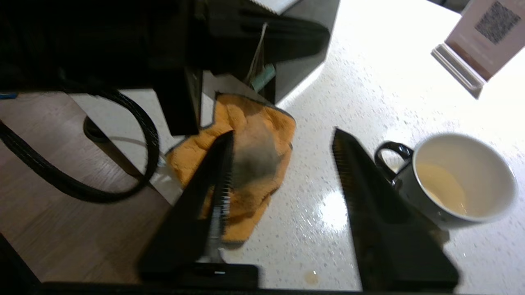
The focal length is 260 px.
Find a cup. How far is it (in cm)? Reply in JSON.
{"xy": [454, 179], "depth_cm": 29.5}
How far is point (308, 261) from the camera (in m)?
0.307
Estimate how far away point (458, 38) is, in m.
0.426
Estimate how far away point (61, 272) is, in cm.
110.5
